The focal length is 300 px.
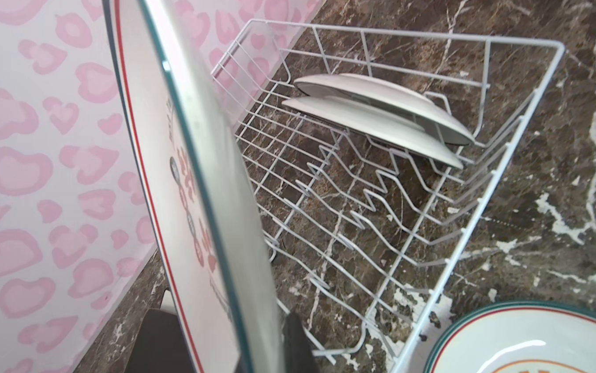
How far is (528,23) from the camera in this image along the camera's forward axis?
0.41 m

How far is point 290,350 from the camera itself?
0.08 metres

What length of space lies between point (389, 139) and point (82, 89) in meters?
0.45

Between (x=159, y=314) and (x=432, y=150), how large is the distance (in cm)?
40.9

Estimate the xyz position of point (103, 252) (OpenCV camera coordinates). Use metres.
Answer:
(-0.354, 0.110, 0.521)

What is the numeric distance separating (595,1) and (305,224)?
45.1 centimetres

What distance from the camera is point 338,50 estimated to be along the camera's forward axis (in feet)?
1.83

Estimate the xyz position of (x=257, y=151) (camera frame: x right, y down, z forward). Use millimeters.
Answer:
(-78, -61, 540)

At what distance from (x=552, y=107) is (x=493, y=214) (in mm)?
139

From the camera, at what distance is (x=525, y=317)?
28.0 centimetres

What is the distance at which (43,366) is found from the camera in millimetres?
515

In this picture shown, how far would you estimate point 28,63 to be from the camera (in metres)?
0.36

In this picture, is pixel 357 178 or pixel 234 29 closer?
pixel 357 178

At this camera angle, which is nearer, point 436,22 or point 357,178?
point 357,178

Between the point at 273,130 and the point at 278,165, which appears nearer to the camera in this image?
the point at 278,165

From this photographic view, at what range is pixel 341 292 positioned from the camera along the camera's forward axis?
0.38 metres

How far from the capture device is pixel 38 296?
1.541 ft
